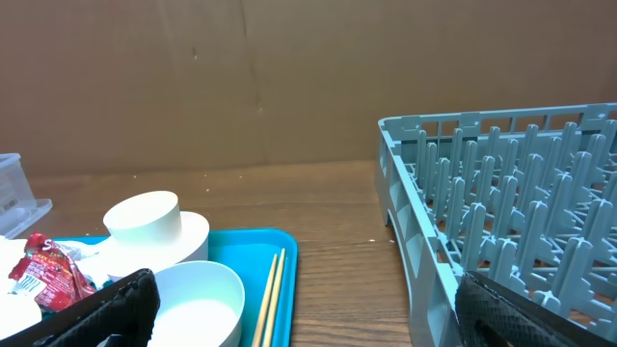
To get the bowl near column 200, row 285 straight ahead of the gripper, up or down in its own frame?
Down
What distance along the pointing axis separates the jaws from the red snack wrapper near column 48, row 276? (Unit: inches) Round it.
7 inches
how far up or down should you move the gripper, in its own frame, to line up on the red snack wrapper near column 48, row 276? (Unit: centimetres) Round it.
Down by 17 centimetres
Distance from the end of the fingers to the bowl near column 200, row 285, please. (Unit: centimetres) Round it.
25 centimetres
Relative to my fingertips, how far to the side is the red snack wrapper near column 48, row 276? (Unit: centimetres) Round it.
Left by 28 centimetres
